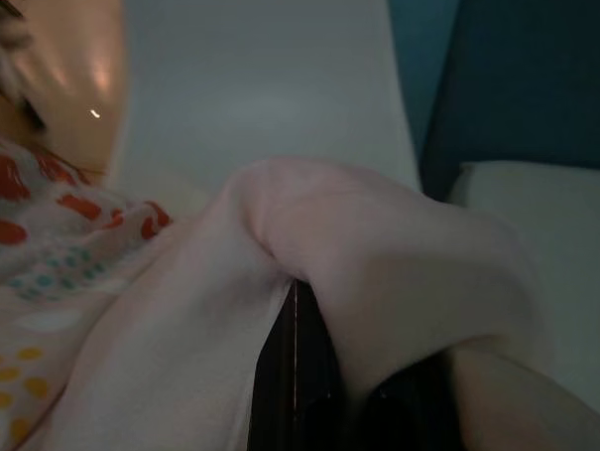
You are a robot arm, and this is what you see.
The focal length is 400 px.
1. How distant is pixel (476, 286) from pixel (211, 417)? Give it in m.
Around 0.061 m
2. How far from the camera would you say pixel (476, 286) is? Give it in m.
Around 0.082 m
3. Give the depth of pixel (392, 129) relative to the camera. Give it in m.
Around 0.586 m
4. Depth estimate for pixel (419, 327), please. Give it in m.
Around 0.072 m
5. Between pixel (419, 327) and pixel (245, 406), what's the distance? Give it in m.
Around 0.039 m
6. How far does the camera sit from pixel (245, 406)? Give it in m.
Around 0.082 m
